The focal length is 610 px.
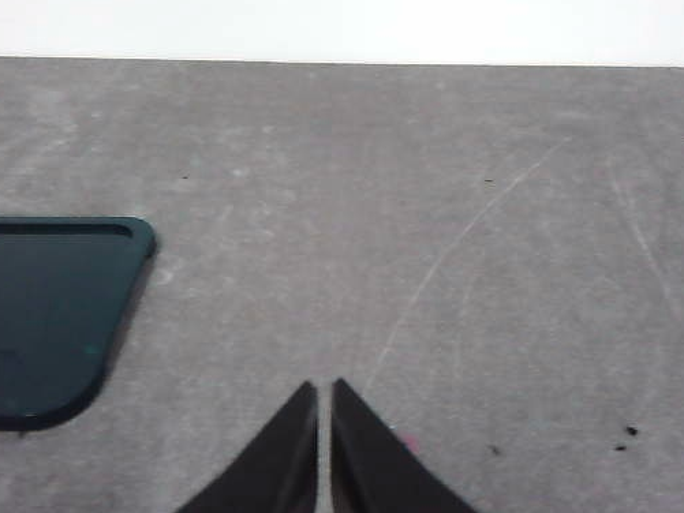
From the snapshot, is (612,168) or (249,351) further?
(612,168)

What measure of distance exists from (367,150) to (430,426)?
284 mm

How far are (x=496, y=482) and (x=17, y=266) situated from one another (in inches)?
10.84

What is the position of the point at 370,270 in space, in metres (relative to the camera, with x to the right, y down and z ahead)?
(0.017, 0.008, 0.361)

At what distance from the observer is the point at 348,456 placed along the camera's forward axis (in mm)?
92

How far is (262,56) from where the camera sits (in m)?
0.68

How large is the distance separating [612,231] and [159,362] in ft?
0.97

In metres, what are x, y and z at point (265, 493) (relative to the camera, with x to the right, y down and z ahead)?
(-0.010, 0.031, 0.081)

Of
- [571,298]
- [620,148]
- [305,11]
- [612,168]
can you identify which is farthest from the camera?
[305,11]

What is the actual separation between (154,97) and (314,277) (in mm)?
326

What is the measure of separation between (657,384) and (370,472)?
25.4cm

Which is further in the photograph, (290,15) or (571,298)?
(290,15)

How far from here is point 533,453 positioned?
257 mm

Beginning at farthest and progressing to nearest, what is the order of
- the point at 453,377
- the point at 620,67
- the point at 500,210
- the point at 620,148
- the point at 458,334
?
the point at 620,67, the point at 620,148, the point at 500,210, the point at 458,334, the point at 453,377

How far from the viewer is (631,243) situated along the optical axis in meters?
0.40

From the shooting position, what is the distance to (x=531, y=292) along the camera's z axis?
0.35 meters

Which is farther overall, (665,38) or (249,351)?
(665,38)

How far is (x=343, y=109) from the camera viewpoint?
0.57 m

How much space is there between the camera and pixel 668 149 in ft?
1.72

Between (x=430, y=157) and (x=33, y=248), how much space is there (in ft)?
0.97

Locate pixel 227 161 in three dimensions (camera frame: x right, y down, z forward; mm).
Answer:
(-89, -74, 474)

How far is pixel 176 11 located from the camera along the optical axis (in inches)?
25.58

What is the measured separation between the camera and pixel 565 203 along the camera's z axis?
1.432 ft
